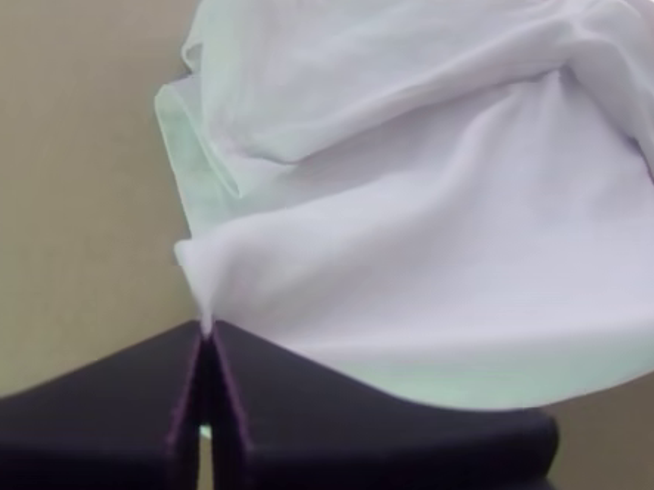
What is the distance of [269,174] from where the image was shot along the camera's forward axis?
29.3cm

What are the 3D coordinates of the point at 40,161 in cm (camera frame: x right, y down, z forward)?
(-16.7, -4.8, 26.3)

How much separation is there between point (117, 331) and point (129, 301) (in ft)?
0.058

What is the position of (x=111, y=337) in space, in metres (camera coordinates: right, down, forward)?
(-0.113, 0.051, 0.252)

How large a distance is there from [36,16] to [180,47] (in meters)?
0.110

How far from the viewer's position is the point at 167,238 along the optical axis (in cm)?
27.8

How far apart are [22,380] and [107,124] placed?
0.162 meters

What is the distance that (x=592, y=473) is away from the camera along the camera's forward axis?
338 millimetres

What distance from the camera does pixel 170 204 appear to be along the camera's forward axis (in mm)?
284

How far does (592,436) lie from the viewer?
34.7 cm

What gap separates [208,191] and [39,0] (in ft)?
0.650

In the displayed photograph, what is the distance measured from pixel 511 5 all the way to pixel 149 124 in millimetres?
352

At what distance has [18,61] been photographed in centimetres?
27.5

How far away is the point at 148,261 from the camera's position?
0.887ft

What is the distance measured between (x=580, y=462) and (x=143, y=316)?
0.338m

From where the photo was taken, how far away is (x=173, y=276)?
0.273 metres

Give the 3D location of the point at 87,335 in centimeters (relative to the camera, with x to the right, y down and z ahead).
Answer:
(-12.5, 5.1, 24.7)

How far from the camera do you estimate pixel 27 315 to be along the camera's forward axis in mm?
238
